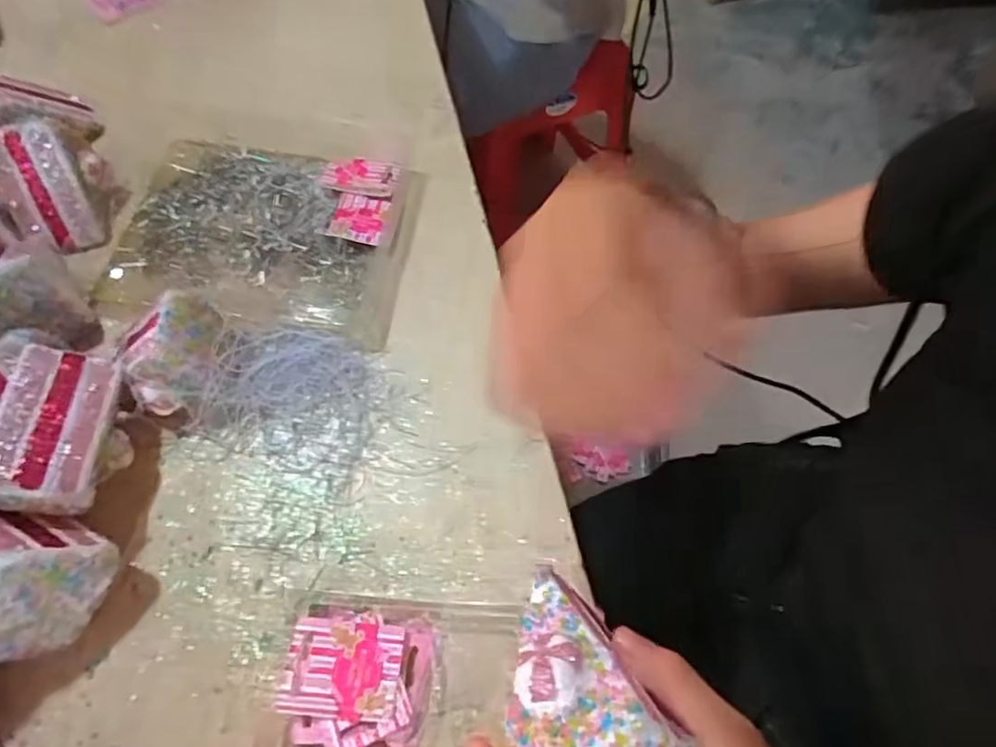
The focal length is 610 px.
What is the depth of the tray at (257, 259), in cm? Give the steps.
Edges: (120, 232), (402, 269)
True size ≈ 21.4 cm
Size in pixels = √((402 − 120)² + (269 − 232)²) = 284 px
Depth = focal length × true size / size in pixels = 610 × 21.4 / 284 = 46.0 cm
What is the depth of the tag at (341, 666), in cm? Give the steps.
Edges: (282, 671), (402, 671)
True size ≈ 6.3 cm
Size in pixels = 402 − 282 = 120 px
Depth = focal length × true size / size in pixels = 610 × 6.3 / 120 = 32.0 cm
